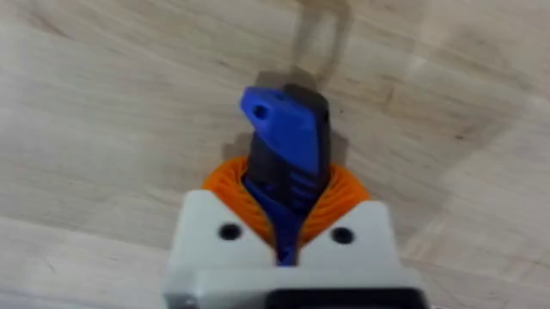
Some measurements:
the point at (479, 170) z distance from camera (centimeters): 19.7
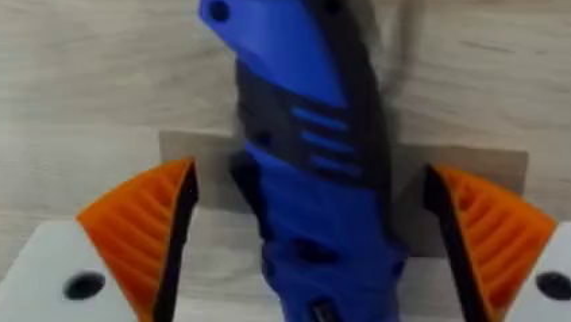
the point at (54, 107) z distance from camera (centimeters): 20.4
